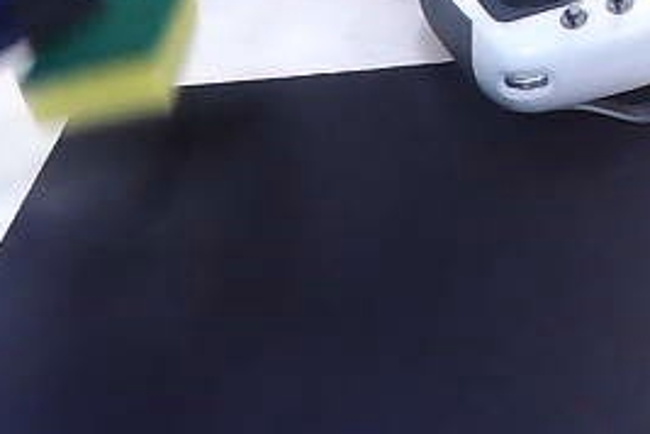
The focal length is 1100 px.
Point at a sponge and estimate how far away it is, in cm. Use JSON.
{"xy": [113, 67], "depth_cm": 53.1}
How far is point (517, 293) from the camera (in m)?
0.437
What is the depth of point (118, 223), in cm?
54.9
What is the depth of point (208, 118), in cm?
58.6
